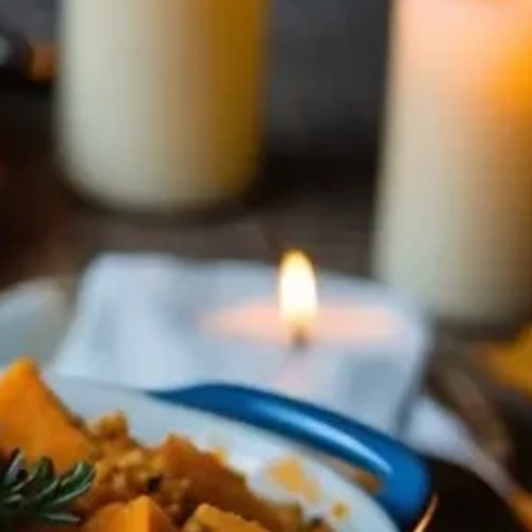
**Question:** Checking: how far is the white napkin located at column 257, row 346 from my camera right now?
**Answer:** I'd say 1.34m.

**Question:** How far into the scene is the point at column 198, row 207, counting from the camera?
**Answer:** Looks like 1.52m.

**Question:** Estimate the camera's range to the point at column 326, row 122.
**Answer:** The point at column 326, row 122 sits about 1.59m away.

